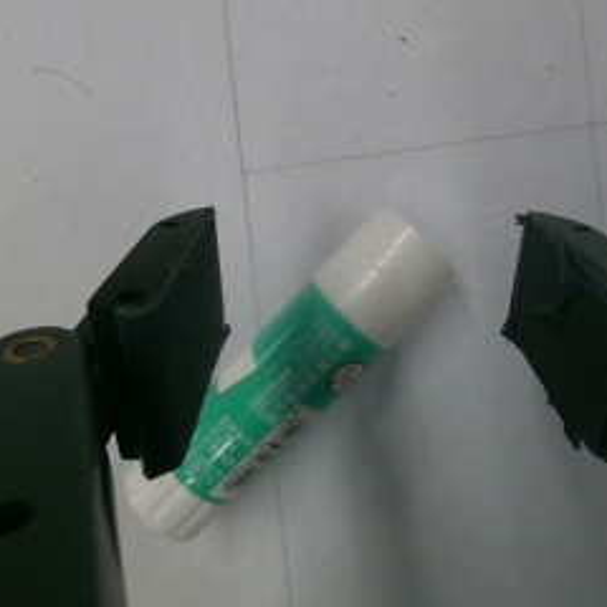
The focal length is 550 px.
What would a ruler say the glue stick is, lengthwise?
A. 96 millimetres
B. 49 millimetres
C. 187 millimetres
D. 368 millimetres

A

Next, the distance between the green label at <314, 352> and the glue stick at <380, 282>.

23 millimetres

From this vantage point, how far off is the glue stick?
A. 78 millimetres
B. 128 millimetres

B

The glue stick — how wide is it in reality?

24 millimetres

